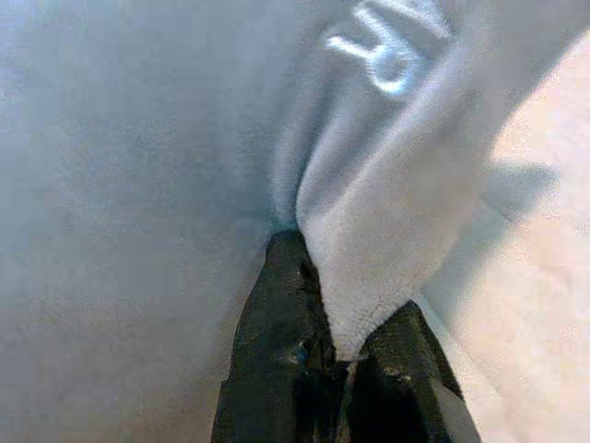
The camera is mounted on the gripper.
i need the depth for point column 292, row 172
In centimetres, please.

Along the camera's viewing axis, point column 292, row 172 is 9.0 centimetres out.

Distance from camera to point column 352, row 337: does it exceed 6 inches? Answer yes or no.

no

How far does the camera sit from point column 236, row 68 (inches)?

Along the camera's viewing axis, point column 236, row 68 is 3.4 inches out.

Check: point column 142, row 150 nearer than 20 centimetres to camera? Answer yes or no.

yes

